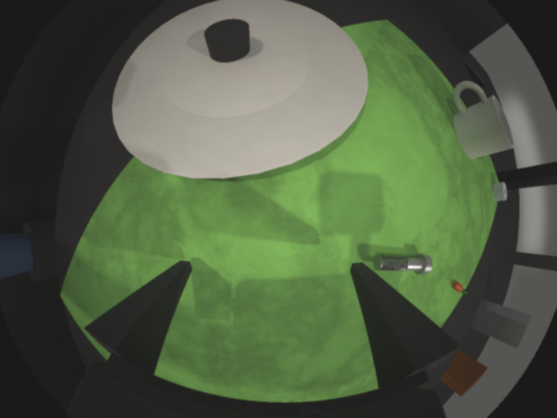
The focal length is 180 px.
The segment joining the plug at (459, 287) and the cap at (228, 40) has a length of 0.35 m.
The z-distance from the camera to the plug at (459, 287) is 0.13 m.
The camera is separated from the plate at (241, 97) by 0.12 m.
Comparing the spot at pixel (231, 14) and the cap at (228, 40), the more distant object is the spot at pixel (231, 14).
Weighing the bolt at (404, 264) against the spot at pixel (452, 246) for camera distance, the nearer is the bolt at (404, 264).
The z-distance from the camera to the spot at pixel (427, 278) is 0.14 m.
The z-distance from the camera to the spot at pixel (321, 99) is 0.12 m.
